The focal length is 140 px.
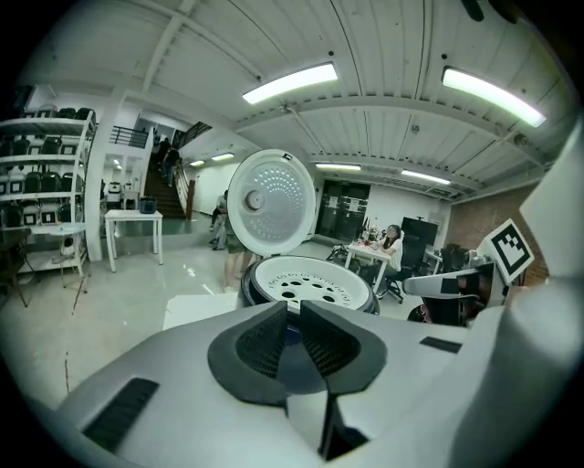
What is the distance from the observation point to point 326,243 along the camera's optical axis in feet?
15.80

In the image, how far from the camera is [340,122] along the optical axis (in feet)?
6.71

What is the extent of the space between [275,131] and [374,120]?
6.837ft

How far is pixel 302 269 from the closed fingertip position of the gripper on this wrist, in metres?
0.24

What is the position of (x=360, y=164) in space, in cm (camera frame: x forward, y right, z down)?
(314.5, 175.1, -180.2)

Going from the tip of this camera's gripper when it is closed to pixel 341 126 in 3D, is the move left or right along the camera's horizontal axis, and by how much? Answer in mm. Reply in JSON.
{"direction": "right", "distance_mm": 921}

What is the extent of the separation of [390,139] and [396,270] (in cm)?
246.2

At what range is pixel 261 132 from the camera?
278.9 cm

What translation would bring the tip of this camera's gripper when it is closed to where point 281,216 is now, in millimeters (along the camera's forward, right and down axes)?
(253, -40, -99)

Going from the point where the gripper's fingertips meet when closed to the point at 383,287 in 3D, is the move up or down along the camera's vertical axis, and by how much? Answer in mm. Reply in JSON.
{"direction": "down", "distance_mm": 798}

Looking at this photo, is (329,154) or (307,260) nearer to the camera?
(307,260)

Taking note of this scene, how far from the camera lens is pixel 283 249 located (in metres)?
0.37

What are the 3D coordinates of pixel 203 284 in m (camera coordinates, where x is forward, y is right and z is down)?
(1.544, -1.160, 0.666)

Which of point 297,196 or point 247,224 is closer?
point 247,224

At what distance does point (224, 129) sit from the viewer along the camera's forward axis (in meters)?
2.41

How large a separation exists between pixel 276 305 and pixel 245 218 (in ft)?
0.76

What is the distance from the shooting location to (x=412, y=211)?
11.907ft

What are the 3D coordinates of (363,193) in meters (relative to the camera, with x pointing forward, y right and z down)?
(4.206, 2.341, -1.340)

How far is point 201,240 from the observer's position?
2761 millimetres

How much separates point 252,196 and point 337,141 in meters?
3.40

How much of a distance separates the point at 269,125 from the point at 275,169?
3.10 metres

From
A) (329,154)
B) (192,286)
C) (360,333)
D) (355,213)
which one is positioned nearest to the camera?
(360,333)

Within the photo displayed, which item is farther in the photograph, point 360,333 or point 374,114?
point 374,114

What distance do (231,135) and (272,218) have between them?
11.688 feet

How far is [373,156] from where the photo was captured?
116.16 inches

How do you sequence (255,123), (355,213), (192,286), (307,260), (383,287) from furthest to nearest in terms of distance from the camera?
(355,213), (255,123), (383,287), (192,286), (307,260)

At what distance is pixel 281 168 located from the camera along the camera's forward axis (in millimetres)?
328
